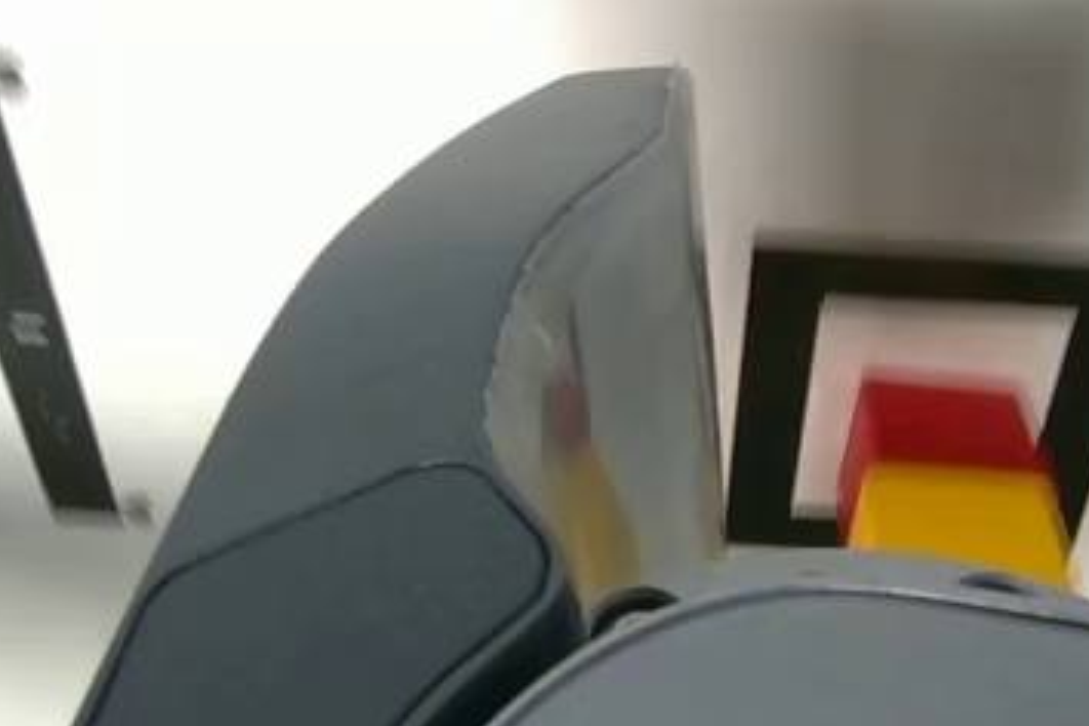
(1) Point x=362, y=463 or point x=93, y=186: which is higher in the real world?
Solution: Point x=362, y=463.
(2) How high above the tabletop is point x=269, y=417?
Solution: 17 centimeters.
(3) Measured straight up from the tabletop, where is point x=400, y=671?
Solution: 19 centimeters.
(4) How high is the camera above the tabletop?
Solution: 23 centimeters.
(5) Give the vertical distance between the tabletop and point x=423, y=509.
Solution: 18 centimeters.
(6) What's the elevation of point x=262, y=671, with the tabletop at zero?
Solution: 19 centimeters.
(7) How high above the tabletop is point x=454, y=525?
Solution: 18 centimeters.
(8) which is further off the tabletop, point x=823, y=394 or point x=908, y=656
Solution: Point x=908, y=656.
